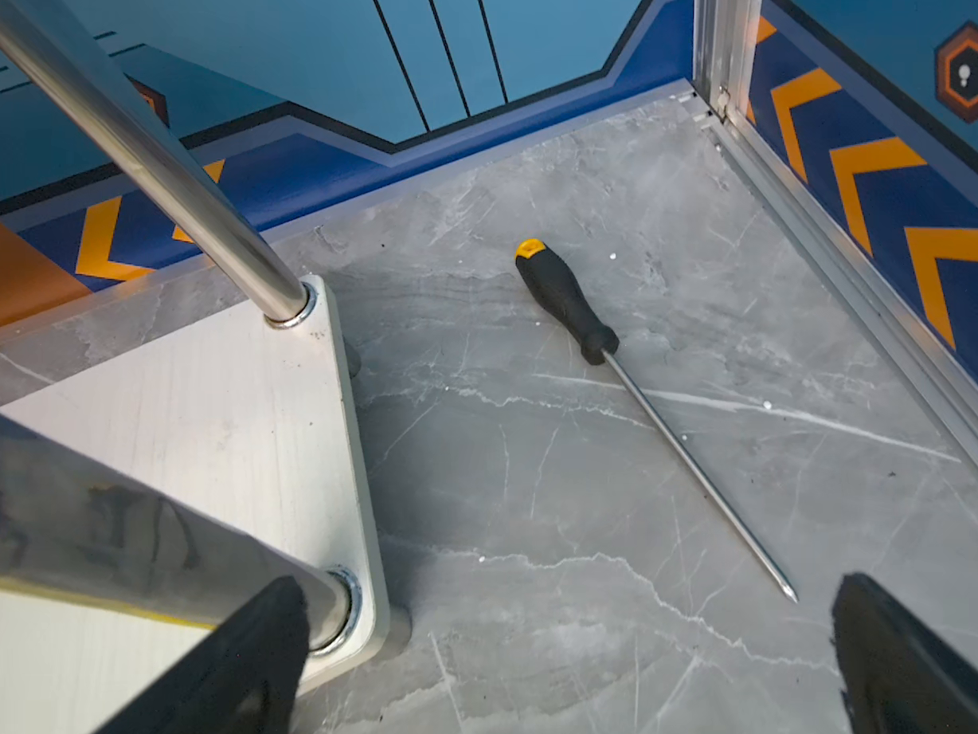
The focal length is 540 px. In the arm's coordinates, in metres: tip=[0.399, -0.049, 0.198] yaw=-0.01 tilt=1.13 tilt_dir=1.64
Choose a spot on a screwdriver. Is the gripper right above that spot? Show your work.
Screwdriver: pixel (541, 265)
Going straight down, the gripper lands at: (627, 684)
Offset right in the picture ≈ -0.038 m
Offset up in the picture ≈ 0.211 m
Picture right, in the arm's axes = (cos(yaw), sin(yaw)) = (cos(-0.01), sin(-0.01)) = (1.000, -0.010)
Picture up, in the arm's axes = (-sin(yaw), cos(yaw)) = (0.010, 1.000)
Move = offset right × picture right + offset up × picture up = -0.038 × (1.000, -0.010) + 0.211 × (0.010, 1.000) = (-0.036, 0.211) m
Goal = tip + move = (0.399, -0.049) + (-0.036, 0.211) = (0.363, 0.162) m
Length of the move = √((-0.036)² + 0.211²) = 0.214 m
Lined up (within 0.02 m)? 0.214 ≥ 0.02, so no
